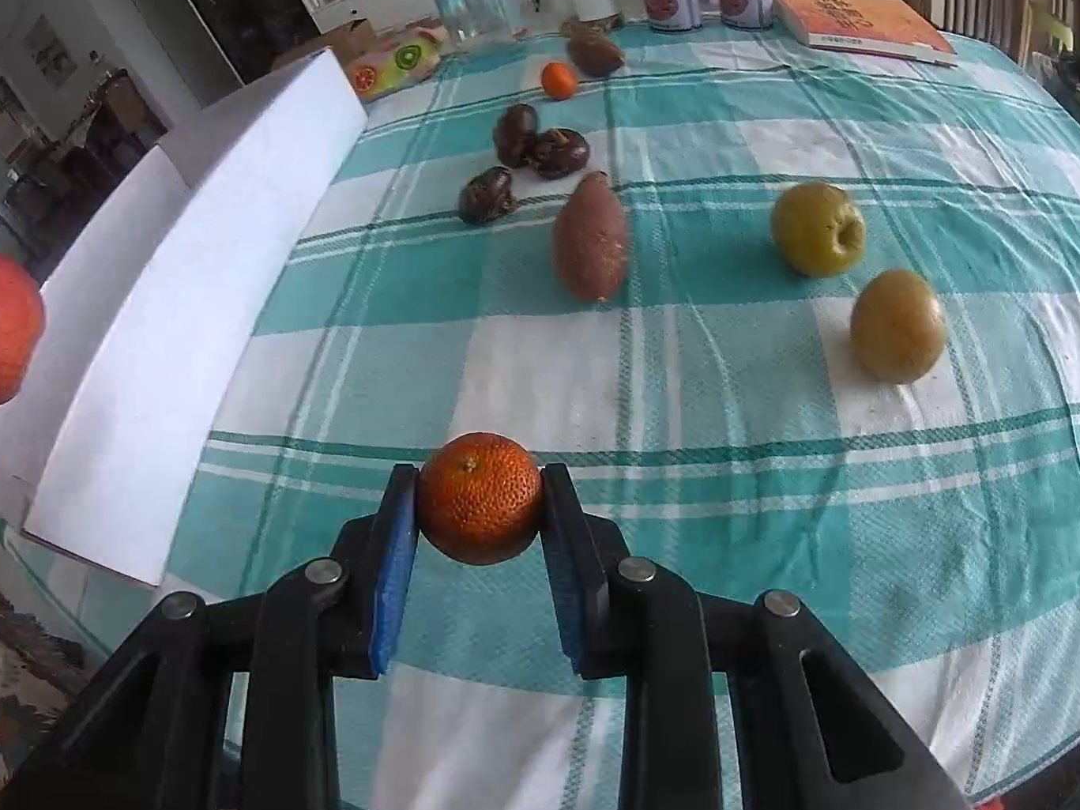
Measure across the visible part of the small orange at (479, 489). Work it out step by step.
Actual size ~ 3.2 cm
Edge pixels: (479, 432), (479, 566)
Apparent size = 566 - 432 = 134 px
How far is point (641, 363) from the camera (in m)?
0.212
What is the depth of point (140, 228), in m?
0.480
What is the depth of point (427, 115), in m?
0.439
